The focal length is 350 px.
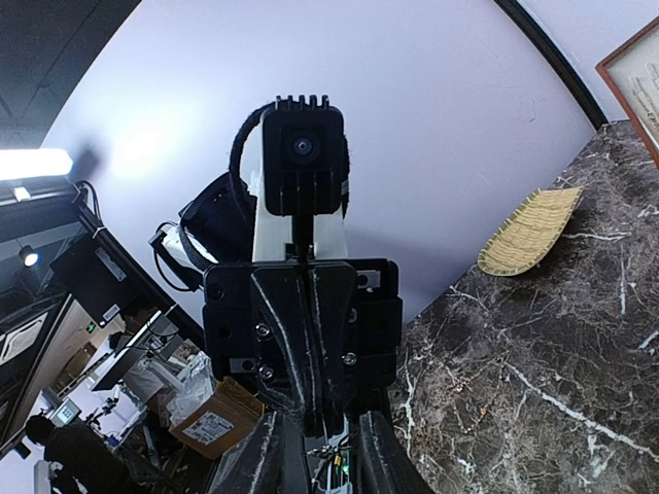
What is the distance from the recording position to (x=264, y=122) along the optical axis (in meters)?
0.142

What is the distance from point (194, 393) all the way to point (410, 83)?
0.858m

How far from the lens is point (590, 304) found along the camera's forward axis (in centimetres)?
33.2

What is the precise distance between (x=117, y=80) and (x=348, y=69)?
51.0cm

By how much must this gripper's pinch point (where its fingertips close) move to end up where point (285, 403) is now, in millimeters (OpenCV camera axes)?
(-13, 7, 32)

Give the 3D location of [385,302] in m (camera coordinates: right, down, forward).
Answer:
(0.035, 0.029, 0.182)

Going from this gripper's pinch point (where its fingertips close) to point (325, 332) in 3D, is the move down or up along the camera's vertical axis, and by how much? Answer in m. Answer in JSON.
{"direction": "up", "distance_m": 0.023}

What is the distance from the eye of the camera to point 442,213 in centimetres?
68.0

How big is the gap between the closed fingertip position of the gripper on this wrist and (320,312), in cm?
4.5

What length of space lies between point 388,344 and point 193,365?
83.4 cm

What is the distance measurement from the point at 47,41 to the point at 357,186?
278.8 cm

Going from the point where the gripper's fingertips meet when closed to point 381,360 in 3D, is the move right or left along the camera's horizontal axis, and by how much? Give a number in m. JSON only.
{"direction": "right", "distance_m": 0.031}

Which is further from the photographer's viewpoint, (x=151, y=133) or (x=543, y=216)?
(x=151, y=133)

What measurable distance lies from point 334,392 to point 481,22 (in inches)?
31.26

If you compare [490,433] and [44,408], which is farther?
[44,408]

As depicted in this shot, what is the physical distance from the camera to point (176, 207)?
2.303 feet

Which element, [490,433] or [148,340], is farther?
[148,340]

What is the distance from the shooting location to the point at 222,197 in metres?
0.235

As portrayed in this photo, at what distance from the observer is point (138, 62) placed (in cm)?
63.3

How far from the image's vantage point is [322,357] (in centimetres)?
10.9

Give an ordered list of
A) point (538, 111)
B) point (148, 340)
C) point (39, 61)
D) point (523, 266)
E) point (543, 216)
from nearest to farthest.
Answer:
point (523, 266)
point (543, 216)
point (538, 111)
point (148, 340)
point (39, 61)

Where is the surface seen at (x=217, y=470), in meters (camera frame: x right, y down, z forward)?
(-0.259, 0.567, 0.750)

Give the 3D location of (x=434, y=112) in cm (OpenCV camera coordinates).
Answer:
(22.6, -26.7, 64.0)

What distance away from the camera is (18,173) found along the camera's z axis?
0.502 m

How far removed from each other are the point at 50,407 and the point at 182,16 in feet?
11.370

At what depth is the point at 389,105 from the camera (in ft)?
2.107

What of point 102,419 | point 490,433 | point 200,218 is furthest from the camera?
point 102,419
